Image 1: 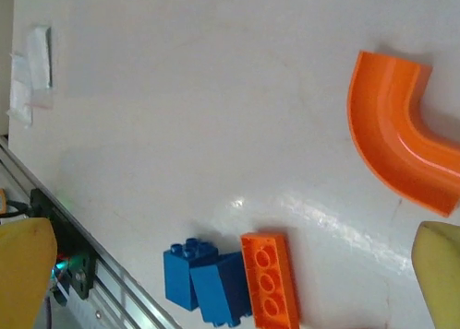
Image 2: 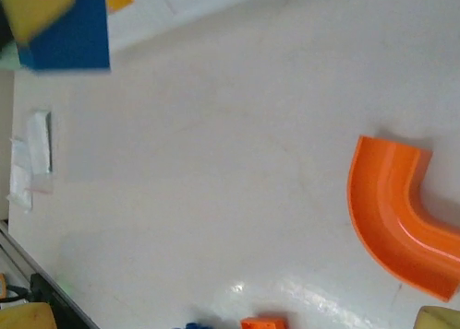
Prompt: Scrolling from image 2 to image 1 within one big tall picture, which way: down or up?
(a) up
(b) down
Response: b

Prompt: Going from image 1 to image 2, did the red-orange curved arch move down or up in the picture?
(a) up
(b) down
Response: b

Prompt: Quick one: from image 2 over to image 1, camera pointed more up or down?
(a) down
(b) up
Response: a

